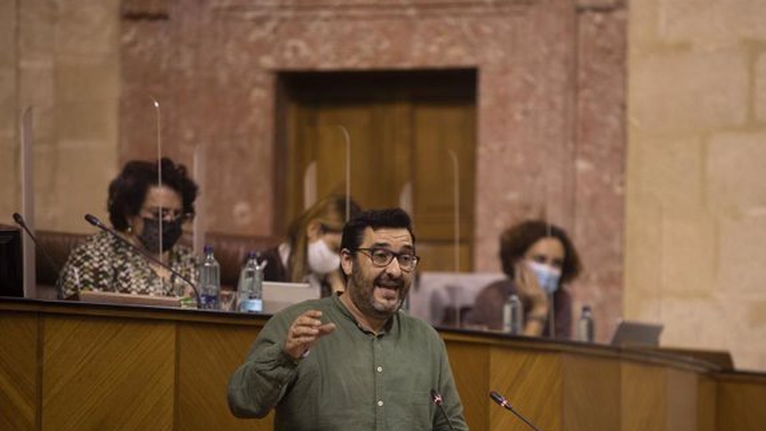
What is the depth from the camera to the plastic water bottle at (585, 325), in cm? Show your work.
Opposite edges: (585, 304), (585, 342)
Actual size across the line of sight ≈ 18.4 cm
Size in the image = 342 − 304 = 38 px
Focal length ≈ 3040 px
Distance = focal length × actual size ÷ size in the image = 3040 × 18.4 ÷ 38 = 1472.0 cm
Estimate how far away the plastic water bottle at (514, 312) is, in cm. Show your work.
Opposite edges: (514, 294), (513, 334)
Actual size across the line of sight ≈ 18.3 cm
Size in the image = √((514 − 513)² + (334 − 294)²) = 40 px
Distance = focal length × actual size ÷ size in the image = 3040 × 18.3 ÷ 40 = 1390.8 cm
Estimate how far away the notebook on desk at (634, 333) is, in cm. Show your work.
Opposite edges: (614, 332), (660, 336)
Actual size across the line of sight ≈ 19.7 cm
Size in the image = √((660 − 614)² + (336 − 332)²) = 46 px
Distance = focal length × actual size ÷ size in the image = 3040 × 19.7 ÷ 46 = 1301.9 cm
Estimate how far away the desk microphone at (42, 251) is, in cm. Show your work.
Opposite edges: (14, 212), (57, 277)
Actual size across the line of sight ≈ 26.6 cm
Size in the image = √((57 − 14)² + (277 − 212)²) = 78 px
Distance = focal length × actual size ÷ size in the image = 3040 × 26.6 ÷ 78 = 1036.7 cm
